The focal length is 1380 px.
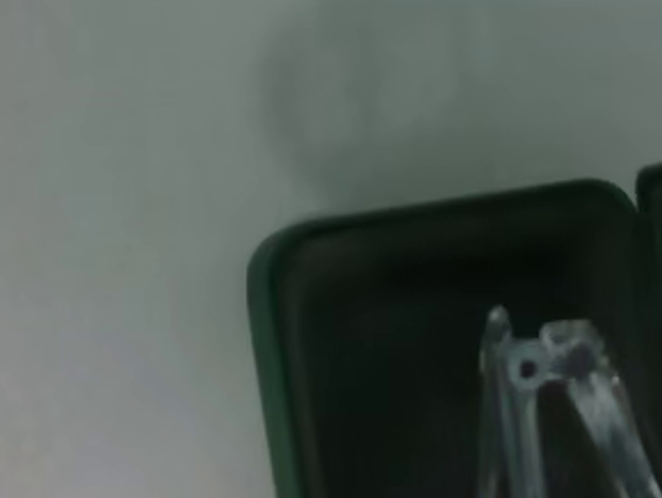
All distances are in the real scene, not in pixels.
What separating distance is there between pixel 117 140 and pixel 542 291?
0.231 ft

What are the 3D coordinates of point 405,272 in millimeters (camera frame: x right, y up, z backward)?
(11, -4, -206)

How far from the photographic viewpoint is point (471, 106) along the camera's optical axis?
9.43 inches

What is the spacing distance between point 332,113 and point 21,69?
0.05 metres

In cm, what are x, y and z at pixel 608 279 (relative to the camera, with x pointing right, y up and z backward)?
(4.3, -0.5, -21.5)

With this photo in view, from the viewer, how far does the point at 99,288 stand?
0.22m

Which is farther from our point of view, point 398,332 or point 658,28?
point 658,28

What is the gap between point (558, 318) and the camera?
0.696ft

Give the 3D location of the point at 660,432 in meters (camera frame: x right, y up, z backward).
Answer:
(0.051, -0.028, -0.212)

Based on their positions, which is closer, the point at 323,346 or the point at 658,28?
the point at 323,346

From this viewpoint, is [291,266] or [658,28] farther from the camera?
[658,28]

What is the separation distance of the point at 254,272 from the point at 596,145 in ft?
0.24

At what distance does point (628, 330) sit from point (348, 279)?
0.05 metres

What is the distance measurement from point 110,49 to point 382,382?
0.224ft

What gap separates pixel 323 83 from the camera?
231mm

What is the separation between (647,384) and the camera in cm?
21.3

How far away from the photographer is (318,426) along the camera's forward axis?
200 mm

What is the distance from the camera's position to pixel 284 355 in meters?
0.20

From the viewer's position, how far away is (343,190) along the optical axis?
0.756 feet

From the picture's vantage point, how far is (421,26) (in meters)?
0.24

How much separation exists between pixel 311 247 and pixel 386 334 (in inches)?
0.67
